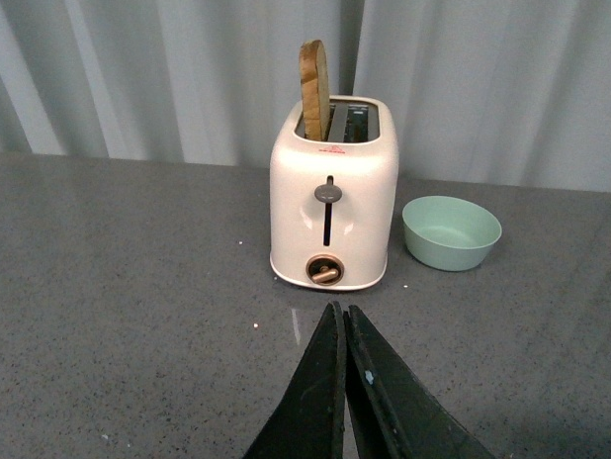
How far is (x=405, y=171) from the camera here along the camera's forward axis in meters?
0.702

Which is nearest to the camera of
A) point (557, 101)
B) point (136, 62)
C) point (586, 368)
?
point (586, 368)

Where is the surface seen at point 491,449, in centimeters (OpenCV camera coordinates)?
(14.2, 16.8, 29.6)

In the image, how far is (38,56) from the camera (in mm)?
652

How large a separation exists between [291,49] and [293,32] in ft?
0.079

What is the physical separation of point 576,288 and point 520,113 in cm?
29.4

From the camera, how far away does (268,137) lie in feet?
2.265

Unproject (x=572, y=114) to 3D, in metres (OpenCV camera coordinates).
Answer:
(0.410, -0.177, 0.603)

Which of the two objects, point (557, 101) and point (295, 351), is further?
point (557, 101)

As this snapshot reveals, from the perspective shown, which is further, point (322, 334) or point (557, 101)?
point (557, 101)

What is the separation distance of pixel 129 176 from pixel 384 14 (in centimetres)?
48.7

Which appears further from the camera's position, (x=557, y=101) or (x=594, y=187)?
(x=594, y=187)

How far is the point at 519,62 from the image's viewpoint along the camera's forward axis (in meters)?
0.569

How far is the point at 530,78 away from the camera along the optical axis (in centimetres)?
58.0

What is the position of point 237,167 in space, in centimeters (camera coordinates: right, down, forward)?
(-12.5, -11.4, 73.0)

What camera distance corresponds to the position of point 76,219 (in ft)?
1.870

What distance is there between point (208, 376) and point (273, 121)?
0.447 metres

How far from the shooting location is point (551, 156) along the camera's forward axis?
648mm

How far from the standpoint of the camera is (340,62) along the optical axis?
59.6 centimetres

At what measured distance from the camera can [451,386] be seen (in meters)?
0.342

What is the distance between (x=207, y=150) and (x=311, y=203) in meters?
0.404

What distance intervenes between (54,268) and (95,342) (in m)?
0.151

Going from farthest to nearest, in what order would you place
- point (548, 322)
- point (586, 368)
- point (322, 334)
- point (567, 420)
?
point (548, 322), point (586, 368), point (567, 420), point (322, 334)
